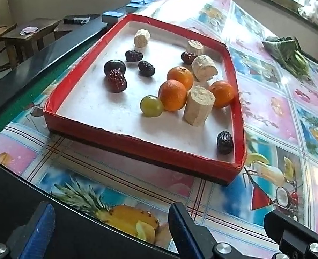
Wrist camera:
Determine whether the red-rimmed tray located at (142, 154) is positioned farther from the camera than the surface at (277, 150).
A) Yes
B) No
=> B
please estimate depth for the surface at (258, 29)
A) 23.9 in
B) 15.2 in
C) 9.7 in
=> A
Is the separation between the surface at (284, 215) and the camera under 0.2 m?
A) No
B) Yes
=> B
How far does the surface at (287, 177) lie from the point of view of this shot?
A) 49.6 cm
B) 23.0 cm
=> B
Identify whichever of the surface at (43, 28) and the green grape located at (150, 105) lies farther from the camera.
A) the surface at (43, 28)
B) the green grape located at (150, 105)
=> A
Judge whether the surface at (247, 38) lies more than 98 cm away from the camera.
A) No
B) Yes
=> A
